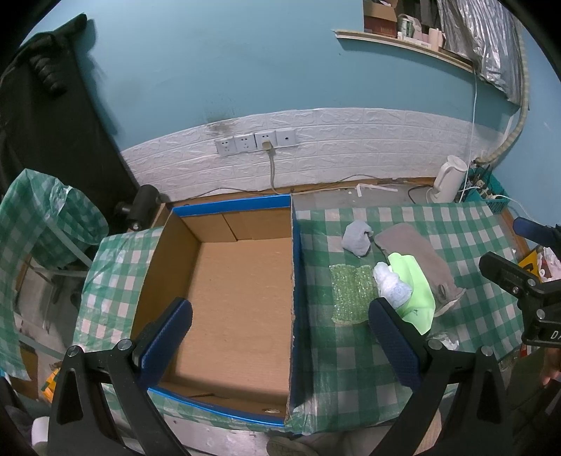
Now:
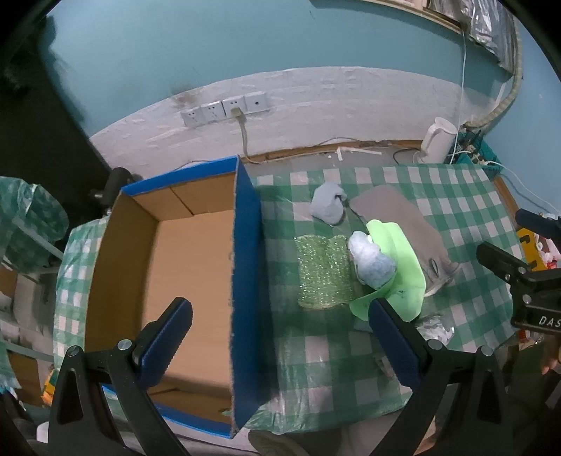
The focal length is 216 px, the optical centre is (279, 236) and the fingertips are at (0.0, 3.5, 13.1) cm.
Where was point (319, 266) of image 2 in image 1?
[350, 290]
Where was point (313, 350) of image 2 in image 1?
[343, 359]
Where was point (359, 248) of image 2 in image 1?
[382, 276]
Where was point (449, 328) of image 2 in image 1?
[454, 341]
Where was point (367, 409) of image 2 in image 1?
[386, 411]
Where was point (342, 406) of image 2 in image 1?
[365, 408]
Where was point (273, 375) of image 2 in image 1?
[309, 380]
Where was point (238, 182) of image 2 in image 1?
[293, 217]
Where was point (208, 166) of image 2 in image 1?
[263, 200]
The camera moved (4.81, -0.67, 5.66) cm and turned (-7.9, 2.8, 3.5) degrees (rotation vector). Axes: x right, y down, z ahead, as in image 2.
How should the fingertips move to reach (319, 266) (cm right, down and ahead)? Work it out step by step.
Match in image 1: (350, 290)
Lens distortion: too large to triangulate
Estimated depth ≈ 29.6 cm
Right of the camera = (x - centre x) * depth / focal length = (319 - 279) * 29.6 / 216 = 5.5 cm
Down from the camera = (y - centre y) * depth / focal length = (266 - 236) * 29.6 / 216 = 4.1 cm
Offset = (right, down, depth) - fingertips = (5.5, 4.1, 29.6) - (0.0, 3.5, 13.1) = (5.5, 0.6, 16.5) cm
Between the fingers? no
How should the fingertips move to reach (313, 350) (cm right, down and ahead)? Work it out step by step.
Match in image 1: (343, 359)
Lens distortion: too large to triangulate
Estimated depth ≈ 24.5 cm
Right of the camera ≈ 4.4 cm
Down from the camera ≈ 14.5 cm
Offset = (right, down, depth) - fingertips = (4.4, 14.5, 24.5) - (0.0, 3.5, 13.1) = (4.4, 11.0, 11.4) cm
Between the fingers? no
